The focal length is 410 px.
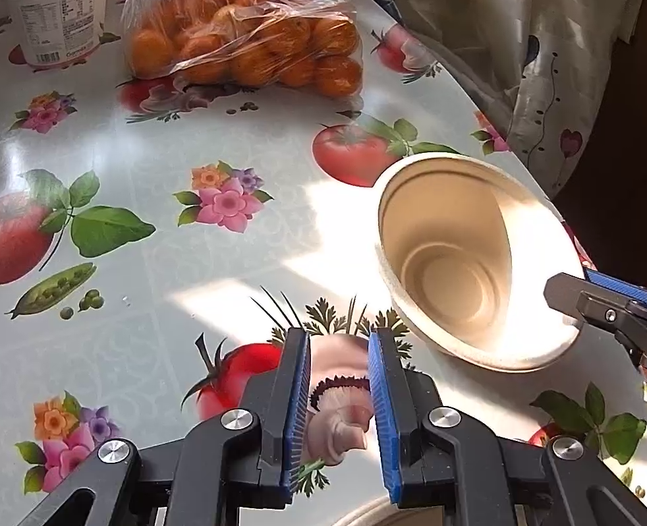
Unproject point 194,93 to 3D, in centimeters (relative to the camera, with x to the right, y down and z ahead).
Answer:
(-10.5, -13.4, 29.3)

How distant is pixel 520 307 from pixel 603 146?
0.786 meters

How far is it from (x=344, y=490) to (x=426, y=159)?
0.586 feet

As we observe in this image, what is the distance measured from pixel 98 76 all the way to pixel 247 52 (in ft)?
0.454

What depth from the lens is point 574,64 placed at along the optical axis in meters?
0.412

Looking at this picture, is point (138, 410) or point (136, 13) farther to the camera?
point (136, 13)

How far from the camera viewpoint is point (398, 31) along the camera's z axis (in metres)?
0.364

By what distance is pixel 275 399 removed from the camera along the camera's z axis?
0.299 ft

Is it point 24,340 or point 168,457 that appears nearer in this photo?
point 168,457

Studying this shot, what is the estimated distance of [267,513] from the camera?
0.155 metres

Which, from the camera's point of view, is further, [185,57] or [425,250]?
[185,57]

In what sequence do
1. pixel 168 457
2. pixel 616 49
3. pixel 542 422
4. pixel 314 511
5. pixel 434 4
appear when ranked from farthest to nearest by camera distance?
1. pixel 616 49
2. pixel 434 4
3. pixel 542 422
4. pixel 314 511
5. pixel 168 457

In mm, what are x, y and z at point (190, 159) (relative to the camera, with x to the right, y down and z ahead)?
(-89, -68, 254)

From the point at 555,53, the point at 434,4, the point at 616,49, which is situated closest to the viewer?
the point at 555,53

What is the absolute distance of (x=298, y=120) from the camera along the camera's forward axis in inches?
11.70

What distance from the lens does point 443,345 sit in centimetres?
15.8

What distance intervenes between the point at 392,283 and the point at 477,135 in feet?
0.732

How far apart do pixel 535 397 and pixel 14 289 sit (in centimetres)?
30.6

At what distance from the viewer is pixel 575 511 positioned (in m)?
0.049

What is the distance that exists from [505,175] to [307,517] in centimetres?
21.9

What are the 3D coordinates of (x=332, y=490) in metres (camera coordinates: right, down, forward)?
(0.003, 0.105, 0.166)

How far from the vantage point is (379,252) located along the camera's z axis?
174 mm

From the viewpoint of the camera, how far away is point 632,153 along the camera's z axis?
0.680 m
